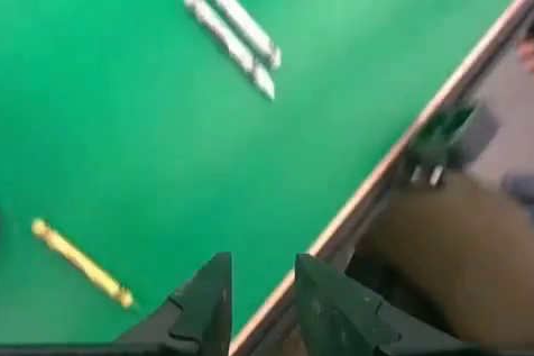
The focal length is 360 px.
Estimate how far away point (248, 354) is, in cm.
27.5
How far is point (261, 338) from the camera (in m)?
0.277
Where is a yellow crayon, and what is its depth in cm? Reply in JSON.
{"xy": [81, 262], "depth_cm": 23.9}
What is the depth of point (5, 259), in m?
0.228
